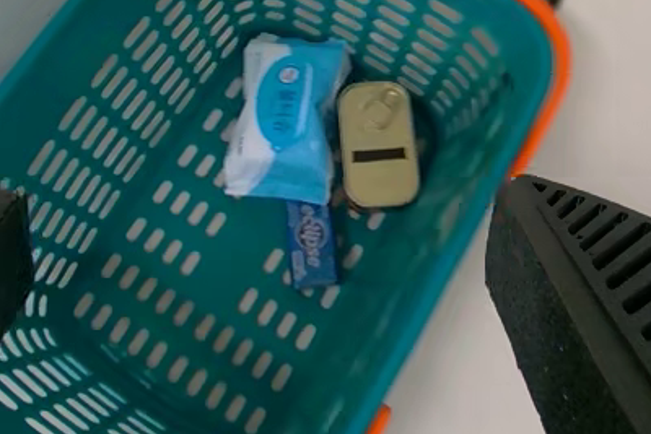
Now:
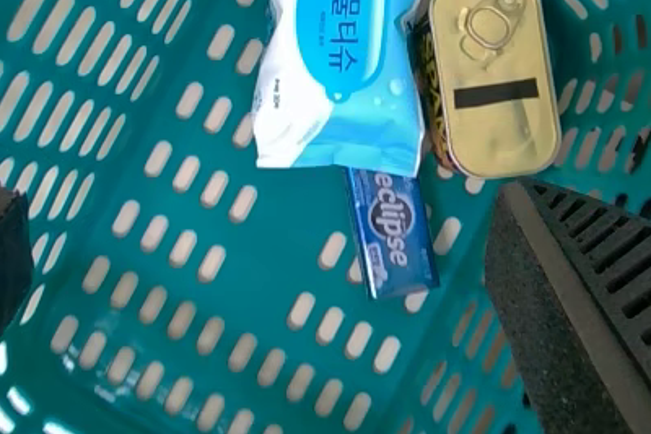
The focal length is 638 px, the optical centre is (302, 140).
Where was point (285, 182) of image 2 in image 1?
[244, 211]
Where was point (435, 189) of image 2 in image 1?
[346, 224]
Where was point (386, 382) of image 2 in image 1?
[304, 357]
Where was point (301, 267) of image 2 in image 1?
[251, 270]
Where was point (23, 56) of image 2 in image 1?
[96, 97]
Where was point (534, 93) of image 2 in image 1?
[403, 156]
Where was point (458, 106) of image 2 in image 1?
[354, 161]
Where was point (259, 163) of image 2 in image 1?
[227, 192]
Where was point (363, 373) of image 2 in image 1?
[288, 349]
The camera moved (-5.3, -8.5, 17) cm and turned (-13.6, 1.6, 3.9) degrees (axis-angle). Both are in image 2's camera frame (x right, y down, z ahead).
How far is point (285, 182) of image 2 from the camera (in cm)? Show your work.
Same point in image 1: (244, 211)
Lens distortion: small
With the camera's turn undone = (244, 211) rotated by (13.6, -1.6, -3.9) degrees = (226, 63)
Parallax in y = 63 - 182 = -119 px
Pixels from centre = 63 - 140 = -77 px
Depth = (focal length * move down - pixels from centre * move ahead) / parallax = (638 * (-8.5) - (-77) * 17) / (-119) = (-5423 - (-1309)) / (-119) = -4114 / (-119) = 34.6 cm
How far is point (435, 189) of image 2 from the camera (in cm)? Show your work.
Same point in image 1: (346, 224)
Lens distortion: small
With the camera's turn undone = (346, 224) rotated by (13.6, -1.6, -3.9) degrees = (328, 69)
Parallax in y = 69 - 189 = -120 px
Pixels from centre = 69 - 140 = -71 px
Depth = (focal length * move down - pixels from centre * move ahead) / parallax = (638 * (-8.5) - (-71) * 17) / (-120) = (-5423 - (-1207)) / (-120) = -4216 / (-120) = 35.1 cm
